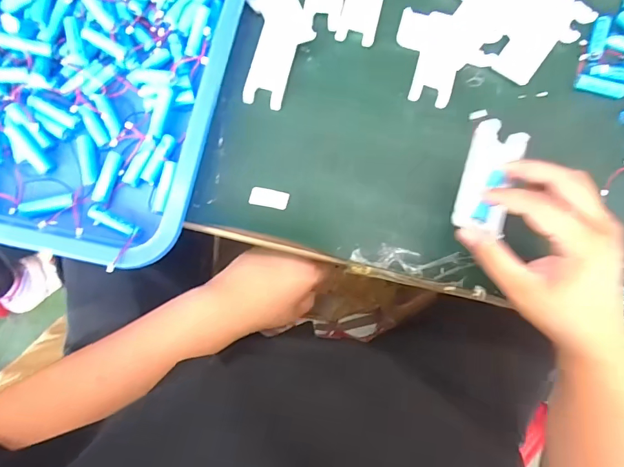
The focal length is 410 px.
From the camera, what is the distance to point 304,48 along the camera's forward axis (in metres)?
0.436

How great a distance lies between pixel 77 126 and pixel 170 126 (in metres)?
0.085

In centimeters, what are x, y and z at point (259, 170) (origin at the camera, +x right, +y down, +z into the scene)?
(-5.2, -6.2, 41.0)

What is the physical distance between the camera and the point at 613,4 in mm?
453

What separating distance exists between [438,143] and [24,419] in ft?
1.393

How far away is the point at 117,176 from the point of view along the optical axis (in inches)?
15.57

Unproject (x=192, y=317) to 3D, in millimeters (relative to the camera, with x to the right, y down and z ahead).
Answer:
(-109, 77, 379)

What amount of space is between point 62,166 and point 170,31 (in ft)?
0.553

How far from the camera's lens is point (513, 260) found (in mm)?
321

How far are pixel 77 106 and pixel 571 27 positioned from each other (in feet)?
1.677

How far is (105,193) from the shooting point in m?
0.390

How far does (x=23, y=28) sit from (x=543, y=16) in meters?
0.519

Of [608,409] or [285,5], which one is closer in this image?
[608,409]

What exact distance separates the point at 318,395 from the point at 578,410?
0.199m

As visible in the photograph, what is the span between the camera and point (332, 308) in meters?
0.800

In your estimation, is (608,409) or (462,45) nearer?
(608,409)

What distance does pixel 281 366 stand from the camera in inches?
14.54

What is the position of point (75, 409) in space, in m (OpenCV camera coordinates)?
(-0.171, 0.128, 0.300)

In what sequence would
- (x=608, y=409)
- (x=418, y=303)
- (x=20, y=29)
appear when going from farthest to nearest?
(x=418, y=303) > (x=20, y=29) > (x=608, y=409)

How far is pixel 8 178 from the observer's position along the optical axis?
1.300 ft

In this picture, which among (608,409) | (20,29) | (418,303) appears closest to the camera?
(608,409)

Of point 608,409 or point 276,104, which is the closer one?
point 608,409

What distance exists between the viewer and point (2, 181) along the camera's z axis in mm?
398
